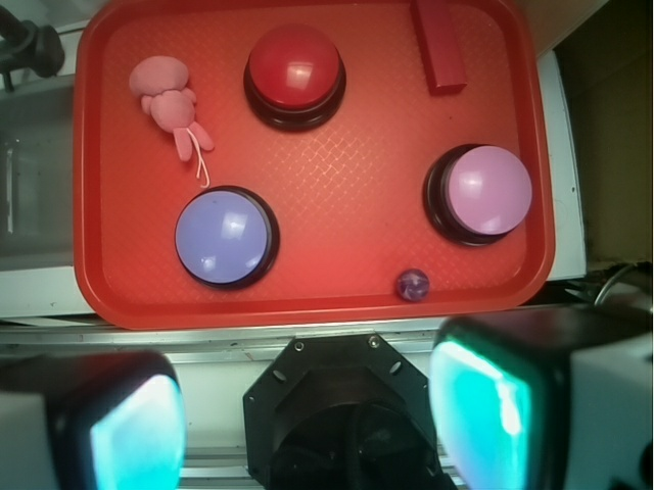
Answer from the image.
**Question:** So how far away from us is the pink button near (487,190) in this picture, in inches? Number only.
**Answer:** 10.3

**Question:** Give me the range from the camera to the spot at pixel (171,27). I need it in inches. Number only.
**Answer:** 11.7

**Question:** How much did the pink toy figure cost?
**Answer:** Can't tell from the photo.

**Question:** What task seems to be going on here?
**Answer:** A robot gripper seems to be getting ready to press a button or pick up something on the red tray.

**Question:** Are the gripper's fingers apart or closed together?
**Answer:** The gripper's fingers are wide apart.

